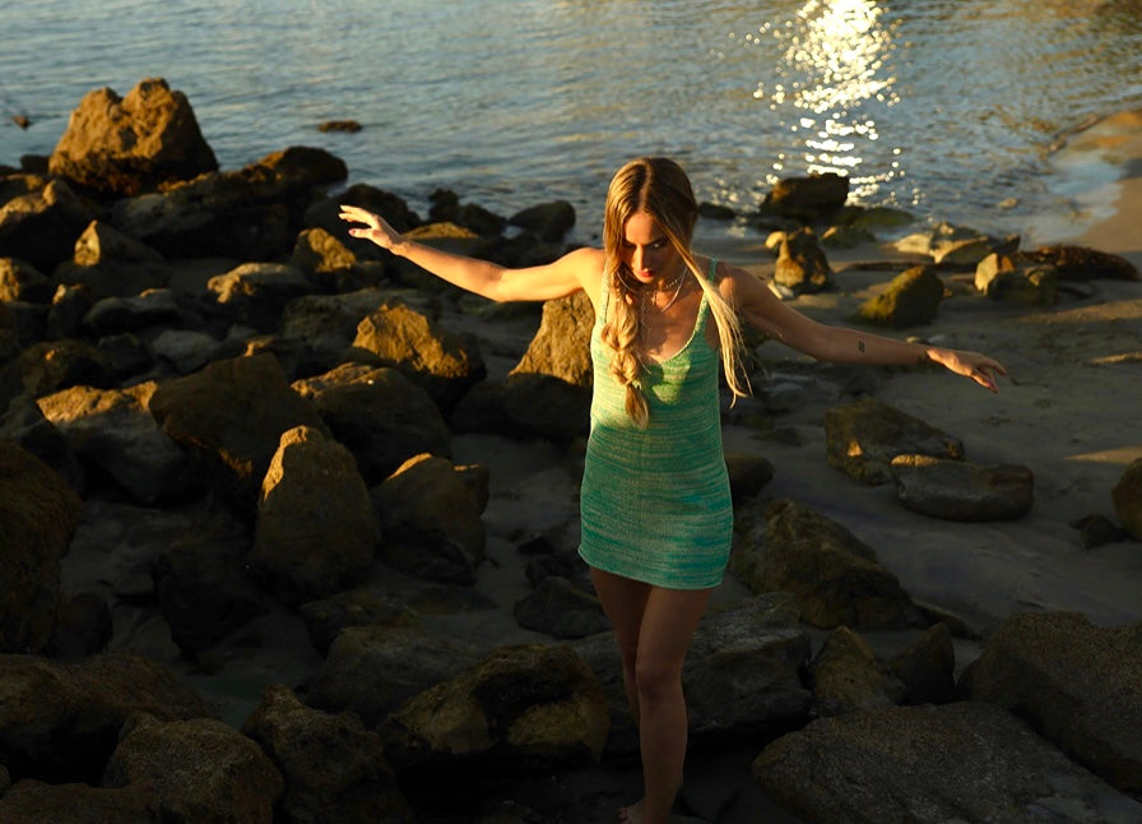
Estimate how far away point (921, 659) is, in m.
5.371
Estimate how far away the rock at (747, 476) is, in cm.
768.9
